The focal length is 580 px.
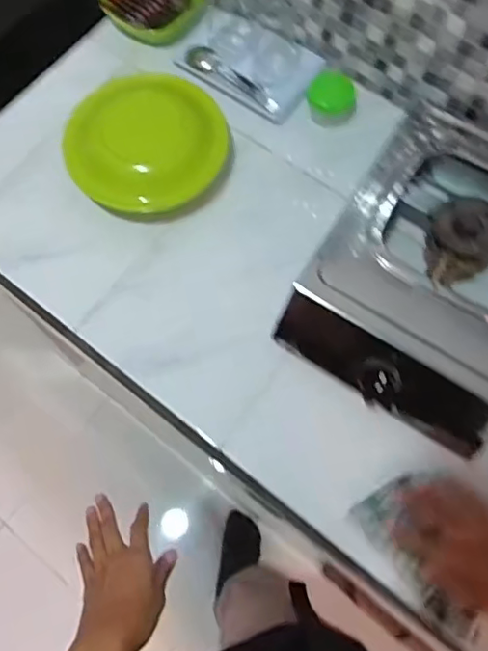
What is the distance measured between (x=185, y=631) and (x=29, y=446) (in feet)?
1.927

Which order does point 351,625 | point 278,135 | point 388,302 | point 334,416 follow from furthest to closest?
point 351,625
point 278,135
point 334,416
point 388,302

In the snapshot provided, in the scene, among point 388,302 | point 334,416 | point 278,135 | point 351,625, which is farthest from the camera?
point 351,625

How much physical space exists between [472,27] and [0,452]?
1.456m

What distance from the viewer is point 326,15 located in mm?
842

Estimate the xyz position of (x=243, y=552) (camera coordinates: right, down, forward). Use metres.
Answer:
(-0.007, 0.530, 1.484)

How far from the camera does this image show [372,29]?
80.9cm

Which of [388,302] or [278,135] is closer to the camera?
[388,302]

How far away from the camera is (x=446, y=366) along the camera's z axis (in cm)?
68.6

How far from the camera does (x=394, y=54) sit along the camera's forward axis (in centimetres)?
82.4

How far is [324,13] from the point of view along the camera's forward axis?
0.837 metres

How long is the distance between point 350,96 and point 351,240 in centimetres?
30.2

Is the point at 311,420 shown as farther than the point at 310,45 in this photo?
No

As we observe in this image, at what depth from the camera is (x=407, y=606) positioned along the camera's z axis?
0.698 m

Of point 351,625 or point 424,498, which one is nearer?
point 424,498

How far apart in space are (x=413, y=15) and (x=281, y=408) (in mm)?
556

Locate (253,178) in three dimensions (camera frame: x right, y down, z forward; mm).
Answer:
(12, -222, 849)

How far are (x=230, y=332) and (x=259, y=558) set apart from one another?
860 millimetres

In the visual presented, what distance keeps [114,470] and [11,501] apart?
0.945 feet

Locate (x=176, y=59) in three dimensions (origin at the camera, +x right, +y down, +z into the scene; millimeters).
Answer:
(-110, -436, 896)

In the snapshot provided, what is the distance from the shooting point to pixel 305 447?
783 millimetres

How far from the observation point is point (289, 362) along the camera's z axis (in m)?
0.794

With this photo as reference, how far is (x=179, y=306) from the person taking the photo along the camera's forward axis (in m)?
0.802
